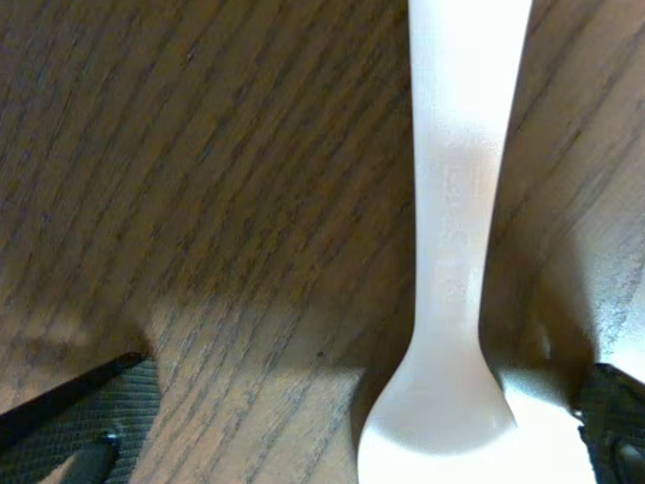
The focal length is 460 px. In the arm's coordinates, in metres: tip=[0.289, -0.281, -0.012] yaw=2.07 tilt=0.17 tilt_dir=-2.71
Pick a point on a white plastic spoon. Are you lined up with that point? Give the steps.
White plastic spoon: pixel (440, 433)
Going straight down, the gripper lands at: (363, 391)
Gap right in the image ≈ 0.015 m
Gap up in the image ≈ -0.005 m
Image right, in the arm's axes = (cos(yaw), sin(yaw)) = (cos(2.07), sin(2.07)) = (-0.479, 0.878)
Image up, in the arm's axes = (-sin(yaw), cos(yaw)) = (-0.878, -0.479)
Move = gap right × image right + gap up × image up = 0.015 × (-0.479, 0.878) + (-0.005) × (-0.878, -0.479) = (-0.003, 0.016) m
Target = tip + move = (0.289, -0.281) + (-0.003, 0.016) = (0.286, -0.265) m
Length of the move = √((-0.003)² + 0.016²) = 0.016 m
Lined up (within 0.02 m)? 0.016 < 0.02, so yes
